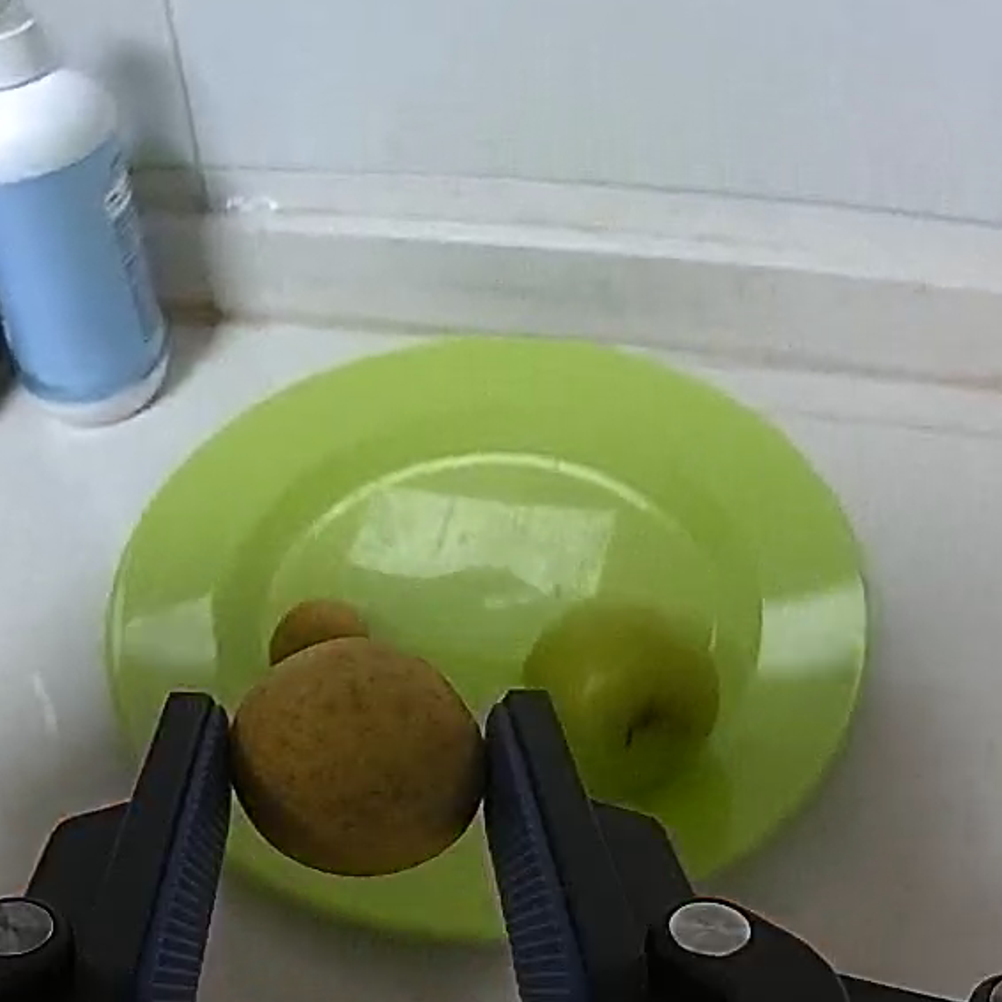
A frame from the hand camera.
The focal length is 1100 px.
Keeping the green apple where it is, which way must the white pump bottle be moved to reach it, right or left? Answer: Right.
Assuming the green apple stays put, should the lime green plate at (765, 521) be carried down or up in the picture to reach it? Answer: Down.
The brownish-yellow fruit at (358, 756) is where the green apple has to end up. Which way does it move, left or right? Answer: Left.
Is the brownish-yellow fruit at (358, 756) too wide to fit in the gripper, which opens to 2.3 inches? Answer: No.
Left or right: which way does the white pump bottle travel to reach the lime green plate at (765, 521) in this shot? Answer: Right.
Which way, up or down in the image, would the green apple have to slide to end up at the white pump bottle? Answer: Up.
Which vertical direction in the image is the white pump bottle from the brownish-yellow fruit at (358, 756)? Answer up or down. Answer: Up.
